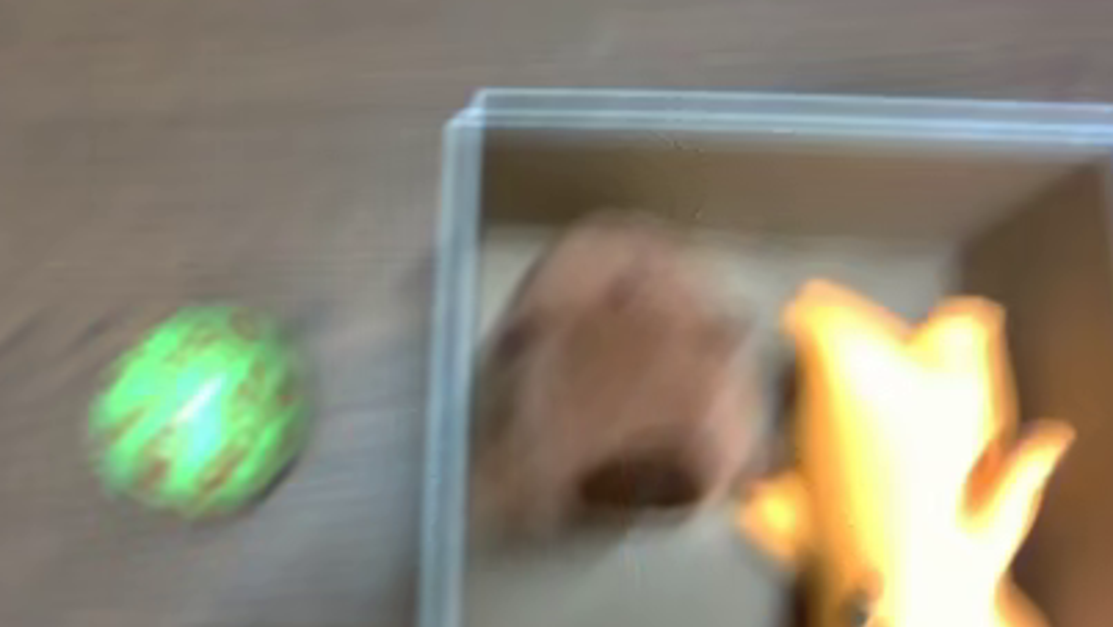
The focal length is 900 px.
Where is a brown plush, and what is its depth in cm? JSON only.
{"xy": [617, 379], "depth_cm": 22.6}
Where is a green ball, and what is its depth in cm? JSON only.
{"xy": [200, 407], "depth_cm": 27.4}
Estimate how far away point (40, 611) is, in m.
0.33
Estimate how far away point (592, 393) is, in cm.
22.6
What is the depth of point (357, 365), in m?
0.34
